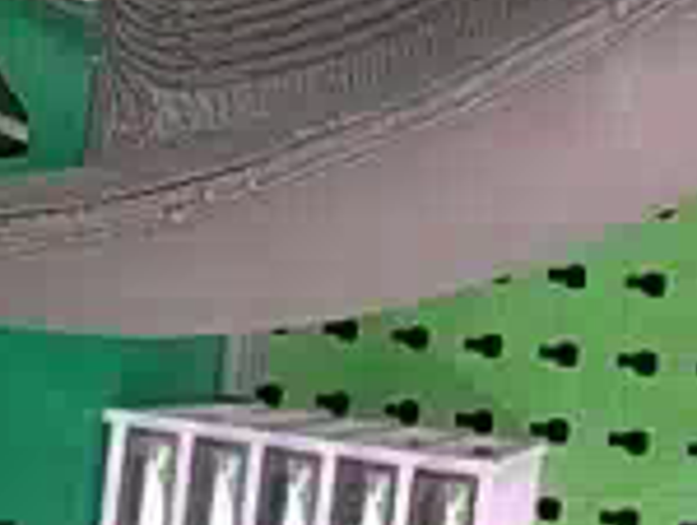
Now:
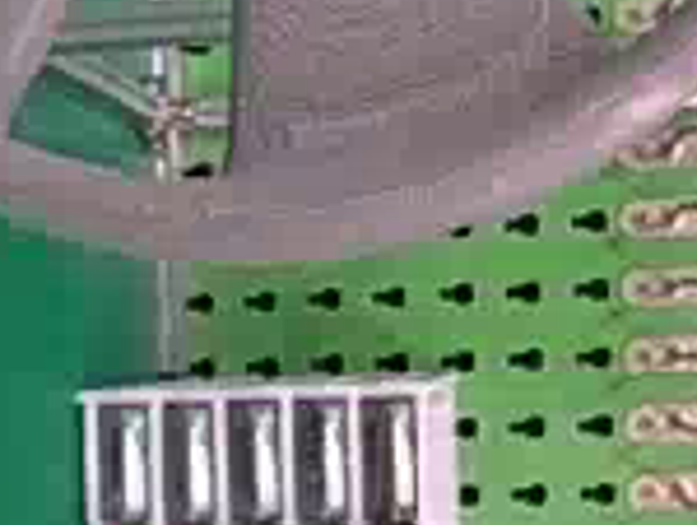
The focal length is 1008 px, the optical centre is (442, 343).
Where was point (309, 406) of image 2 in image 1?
[354, 469]
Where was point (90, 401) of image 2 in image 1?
[120, 422]
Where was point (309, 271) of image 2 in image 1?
[396, 303]
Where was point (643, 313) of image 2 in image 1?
out of view
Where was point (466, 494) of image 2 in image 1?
out of view
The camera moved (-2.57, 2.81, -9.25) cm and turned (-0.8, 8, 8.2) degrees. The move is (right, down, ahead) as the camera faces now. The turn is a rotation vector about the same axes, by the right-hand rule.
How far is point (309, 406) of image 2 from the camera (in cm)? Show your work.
Same point in image 1: (354, 469)
Lens distortion: small
With the camera's turn undone = (354, 469) rotated by (0.8, -8, -8.2) degrees = (229, 479)
Parallax in x = 229 - 309 = -80 px
Pixels from centre = 229 - 442 = -213 px
Depth = (focal length * move right - pixels from centre * move ahead) / parallax = (1008 * (-2.57) - (-213) * (-9.25)) / (-80) = (-2590.56 - 1970.25) / (-80) = -4560.81 / (-80) = 57.0 cm
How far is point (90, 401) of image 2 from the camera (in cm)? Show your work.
Same point in image 1: (120, 422)
Lens distortion: small
With the camera's turn undone = (120, 422) rotated by (0.8, -8, -8.2) degrees = (-28, 470)
Parallax in x = -28 - 90 = -118 px
Pixels from centre = -28 - 442 = -470 px
Depth = (focal length * move right - pixels from centre * move ahead) / parallax = (1008 * (-2.57) - (-470) * (-9.25)) / (-118) = (-2590.56 - 4347.5) / (-118) = -6938.06 / (-118) = 58.8 cm
